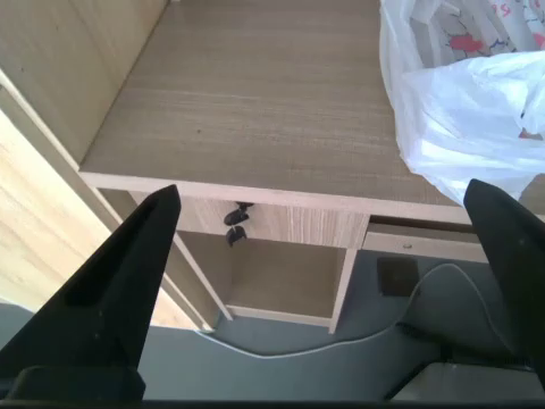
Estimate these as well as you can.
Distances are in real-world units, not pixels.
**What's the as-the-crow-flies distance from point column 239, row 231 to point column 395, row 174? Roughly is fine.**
7 inches

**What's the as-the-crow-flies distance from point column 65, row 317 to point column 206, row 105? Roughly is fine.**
15 inches

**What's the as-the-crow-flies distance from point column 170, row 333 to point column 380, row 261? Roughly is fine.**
24 inches

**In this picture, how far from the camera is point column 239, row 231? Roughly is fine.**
17 inches

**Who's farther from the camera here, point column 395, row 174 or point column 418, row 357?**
point column 418, row 357

